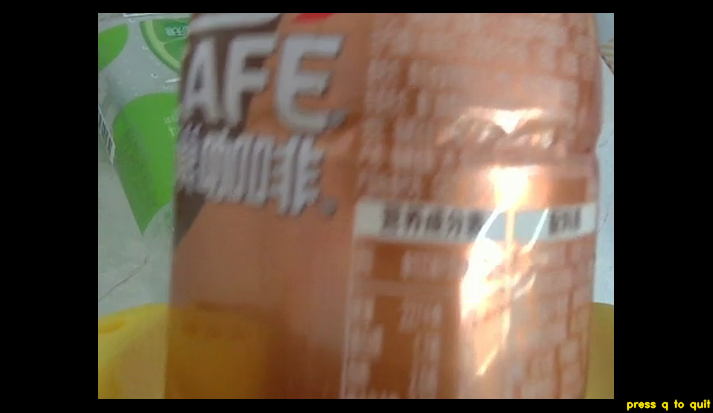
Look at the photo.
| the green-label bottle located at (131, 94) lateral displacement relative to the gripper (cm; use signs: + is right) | -8.6 |
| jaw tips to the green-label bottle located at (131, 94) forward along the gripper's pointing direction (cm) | 8.9 |
